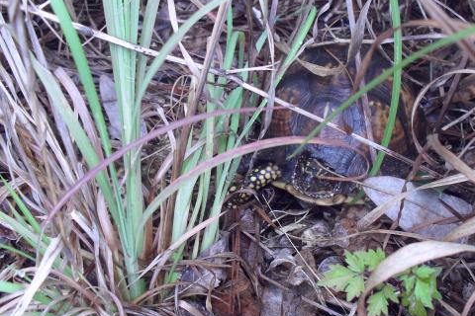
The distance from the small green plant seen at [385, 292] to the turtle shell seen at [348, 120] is 7.7 inches.
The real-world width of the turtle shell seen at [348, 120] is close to 4.8 inches.
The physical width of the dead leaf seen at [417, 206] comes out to 1.3 inches.
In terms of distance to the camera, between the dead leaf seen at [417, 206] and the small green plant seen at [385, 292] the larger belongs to the dead leaf.
